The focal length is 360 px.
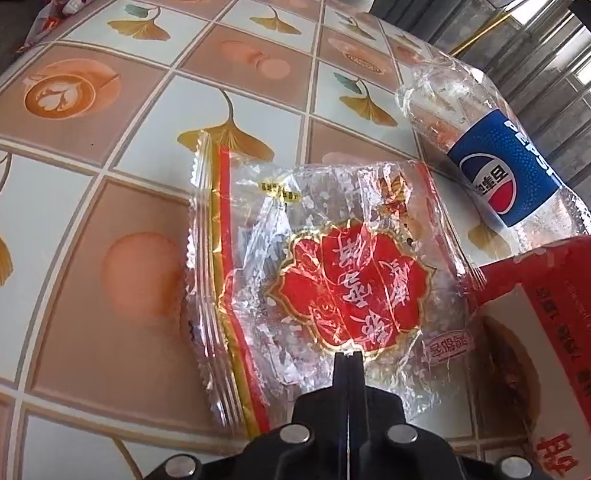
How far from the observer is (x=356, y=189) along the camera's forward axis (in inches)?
7.60

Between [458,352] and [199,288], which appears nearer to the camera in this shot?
[199,288]

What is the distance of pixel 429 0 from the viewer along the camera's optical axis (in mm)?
782

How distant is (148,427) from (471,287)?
0.176m

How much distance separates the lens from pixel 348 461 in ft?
0.227

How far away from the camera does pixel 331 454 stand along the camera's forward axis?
7.1 cm

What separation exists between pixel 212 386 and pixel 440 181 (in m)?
0.225

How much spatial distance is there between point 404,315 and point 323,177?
0.082 meters

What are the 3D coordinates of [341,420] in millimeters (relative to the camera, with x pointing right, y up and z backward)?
(10, -44, -81)

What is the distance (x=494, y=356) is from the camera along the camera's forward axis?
17.2 cm

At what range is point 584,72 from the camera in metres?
0.953

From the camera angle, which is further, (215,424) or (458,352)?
(458,352)

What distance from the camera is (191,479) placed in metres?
0.060

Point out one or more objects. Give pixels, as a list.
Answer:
- clear wrapper (330, 277)

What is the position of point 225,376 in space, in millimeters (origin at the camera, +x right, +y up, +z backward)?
(-25, -46, -118)

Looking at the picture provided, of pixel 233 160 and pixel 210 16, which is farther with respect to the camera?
pixel 210 16

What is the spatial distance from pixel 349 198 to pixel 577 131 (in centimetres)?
123.4

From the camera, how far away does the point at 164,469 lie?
62 millimetres
